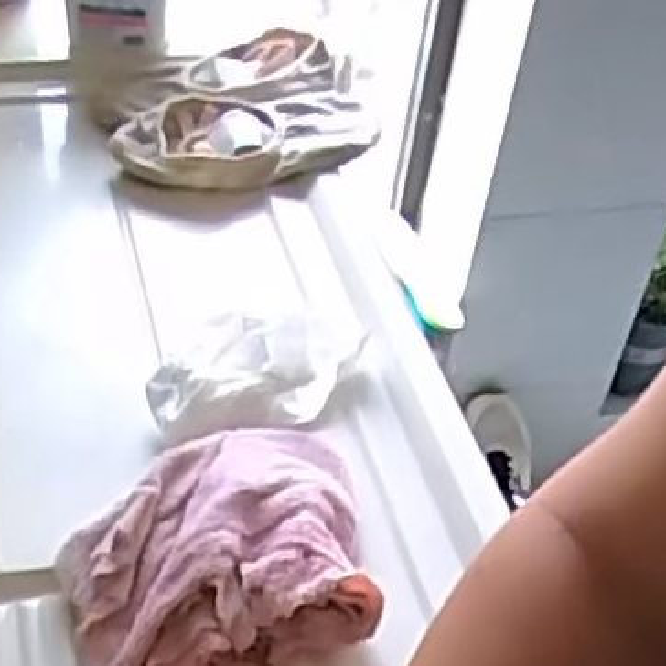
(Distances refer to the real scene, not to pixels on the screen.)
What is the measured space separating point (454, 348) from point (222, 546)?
3.392ft

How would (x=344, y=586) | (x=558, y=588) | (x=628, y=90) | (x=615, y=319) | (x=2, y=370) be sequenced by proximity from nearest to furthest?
(x=558, y=588)
(x=344, y=586)
(x=2, y=370)
(x=628, y=90)
(x=615, y=319)

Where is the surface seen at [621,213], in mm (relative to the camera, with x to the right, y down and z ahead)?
(338, -141, 1494)

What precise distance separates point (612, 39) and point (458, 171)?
1.144 feet

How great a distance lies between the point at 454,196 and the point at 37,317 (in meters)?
1.03

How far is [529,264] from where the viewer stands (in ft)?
4.88

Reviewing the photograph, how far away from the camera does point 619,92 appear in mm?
1361

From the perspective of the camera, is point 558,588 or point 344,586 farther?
point 344,586

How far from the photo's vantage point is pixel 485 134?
62.82 inches

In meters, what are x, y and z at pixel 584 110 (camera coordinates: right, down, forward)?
(0.268, -0.238, 1.354)

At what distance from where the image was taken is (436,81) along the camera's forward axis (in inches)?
56.97

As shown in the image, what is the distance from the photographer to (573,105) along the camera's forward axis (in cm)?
134.0

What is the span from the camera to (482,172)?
1.64 m

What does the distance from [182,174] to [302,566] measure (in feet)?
1.08

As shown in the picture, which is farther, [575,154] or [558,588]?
[575,154]

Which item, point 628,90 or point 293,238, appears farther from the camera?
point 628,90

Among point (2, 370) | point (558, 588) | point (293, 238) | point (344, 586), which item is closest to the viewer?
point (558, 588)

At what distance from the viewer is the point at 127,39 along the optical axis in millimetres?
850

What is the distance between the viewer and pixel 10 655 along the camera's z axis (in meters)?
0.52

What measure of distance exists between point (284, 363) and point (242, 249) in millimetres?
189

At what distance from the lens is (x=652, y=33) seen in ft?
4.32

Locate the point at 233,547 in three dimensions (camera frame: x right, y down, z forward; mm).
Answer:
(-43, 93, 523)

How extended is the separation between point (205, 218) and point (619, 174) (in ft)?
2.58
